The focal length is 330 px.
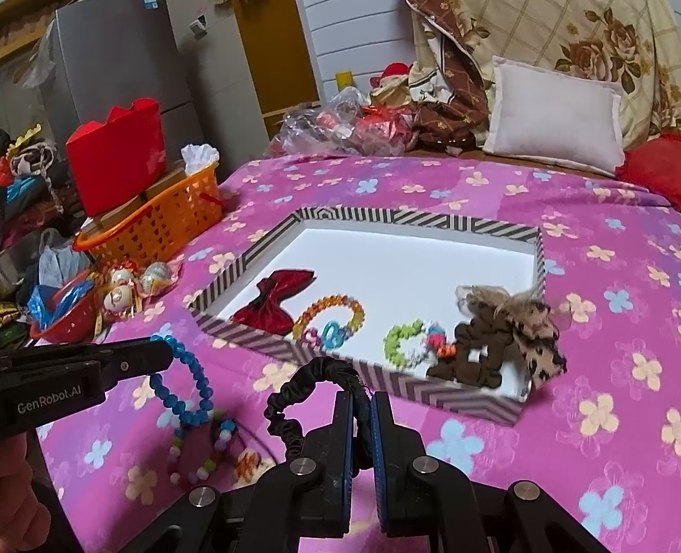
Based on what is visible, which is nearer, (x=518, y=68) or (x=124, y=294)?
(x=124, y=294)

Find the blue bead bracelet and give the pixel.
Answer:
(188,377)

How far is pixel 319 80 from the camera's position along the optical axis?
1177mm

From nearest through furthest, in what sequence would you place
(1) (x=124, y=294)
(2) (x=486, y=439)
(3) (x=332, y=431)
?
(3) (x=332, y=431)
(2) (x=486, y=439)
(1) (x=124, y=294)

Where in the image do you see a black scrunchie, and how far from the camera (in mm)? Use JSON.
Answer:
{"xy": [293, 393], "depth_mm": 146}

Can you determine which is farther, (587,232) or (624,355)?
(587,232)

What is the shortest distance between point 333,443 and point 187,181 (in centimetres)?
57.6

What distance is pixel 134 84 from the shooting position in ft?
3.18

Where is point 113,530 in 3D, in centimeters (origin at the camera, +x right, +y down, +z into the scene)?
(-19.6, 20.0, 15.6)

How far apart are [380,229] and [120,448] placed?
15.51 inches

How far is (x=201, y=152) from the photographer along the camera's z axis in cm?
59.3

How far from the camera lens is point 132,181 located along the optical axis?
479 mm

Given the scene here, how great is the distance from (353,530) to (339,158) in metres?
0.83

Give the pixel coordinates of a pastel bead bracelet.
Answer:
(204, 451)

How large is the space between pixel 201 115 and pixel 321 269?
169.3 centimetres

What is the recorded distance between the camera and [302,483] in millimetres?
62

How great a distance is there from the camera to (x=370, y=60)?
1031 mm

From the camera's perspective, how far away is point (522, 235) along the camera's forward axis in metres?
0.32

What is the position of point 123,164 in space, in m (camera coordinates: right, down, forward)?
(-0.376, -0.208, 0.452)

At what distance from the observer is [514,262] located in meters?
0.32
